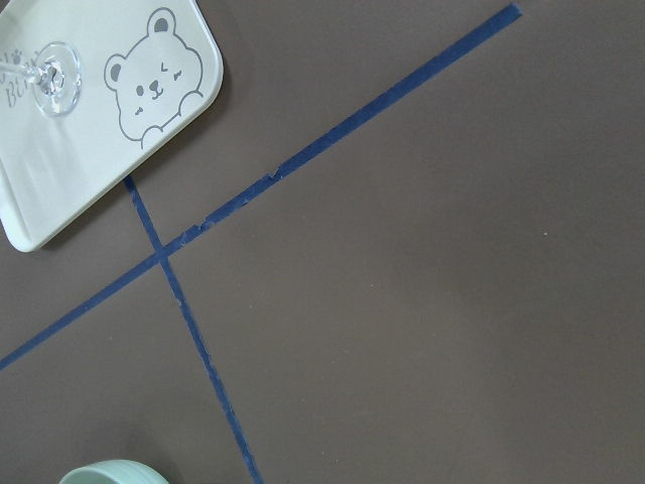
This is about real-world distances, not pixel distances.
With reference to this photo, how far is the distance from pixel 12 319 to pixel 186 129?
12.41 inches

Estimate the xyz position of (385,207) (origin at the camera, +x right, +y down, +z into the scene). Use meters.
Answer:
(0.042, -0.023, 0.316)

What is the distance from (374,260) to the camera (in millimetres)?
323

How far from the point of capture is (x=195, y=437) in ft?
1.329

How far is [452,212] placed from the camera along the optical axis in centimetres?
29.8

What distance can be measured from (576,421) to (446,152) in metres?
0.179

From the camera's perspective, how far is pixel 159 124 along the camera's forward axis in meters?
0.394

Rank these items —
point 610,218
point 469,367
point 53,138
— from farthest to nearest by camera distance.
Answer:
point 53,138, point 469,367, point 610,218

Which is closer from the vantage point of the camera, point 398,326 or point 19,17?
point 398,326

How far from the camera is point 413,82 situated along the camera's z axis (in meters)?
0.302

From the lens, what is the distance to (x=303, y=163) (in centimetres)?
34.1

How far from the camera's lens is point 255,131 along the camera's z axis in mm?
356

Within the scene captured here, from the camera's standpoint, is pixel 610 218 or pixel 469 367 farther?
pixel 469 367

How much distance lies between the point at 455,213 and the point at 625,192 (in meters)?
0.093

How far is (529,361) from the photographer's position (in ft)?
0.931

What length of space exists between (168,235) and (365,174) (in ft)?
0.610

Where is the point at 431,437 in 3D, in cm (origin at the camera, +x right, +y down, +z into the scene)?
(7.3, 13.2, 31.3)

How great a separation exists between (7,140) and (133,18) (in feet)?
0.685

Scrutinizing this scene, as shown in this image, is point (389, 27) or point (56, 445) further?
point (56, 445)

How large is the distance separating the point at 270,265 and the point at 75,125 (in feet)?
0.810

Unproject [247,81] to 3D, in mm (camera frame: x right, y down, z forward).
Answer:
(-58, -122, 356)

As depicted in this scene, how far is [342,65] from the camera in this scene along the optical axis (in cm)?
32.3

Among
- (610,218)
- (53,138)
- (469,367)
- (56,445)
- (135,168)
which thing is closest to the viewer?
(610,218)
